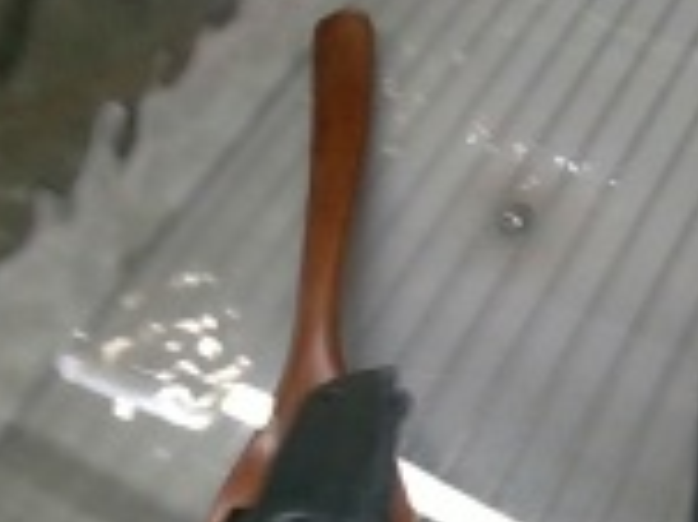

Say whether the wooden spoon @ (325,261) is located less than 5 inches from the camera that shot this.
No
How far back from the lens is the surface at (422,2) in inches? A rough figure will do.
About 11 inches
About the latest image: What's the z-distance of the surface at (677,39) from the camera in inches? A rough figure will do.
About 10 inches
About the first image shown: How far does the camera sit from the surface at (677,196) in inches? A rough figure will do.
About 9 inches
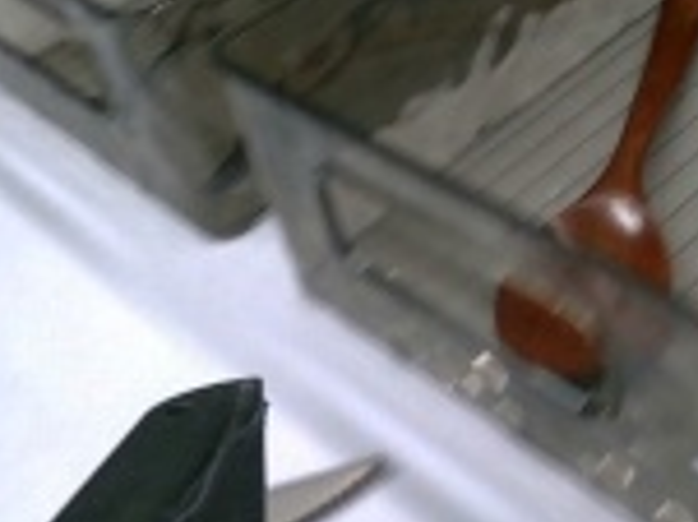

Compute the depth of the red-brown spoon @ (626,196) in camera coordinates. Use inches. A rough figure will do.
About 10 inches
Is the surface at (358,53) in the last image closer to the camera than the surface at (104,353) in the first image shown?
No
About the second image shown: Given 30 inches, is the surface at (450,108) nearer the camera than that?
Yes
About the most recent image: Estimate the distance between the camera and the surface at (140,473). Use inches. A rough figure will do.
About 3 inches
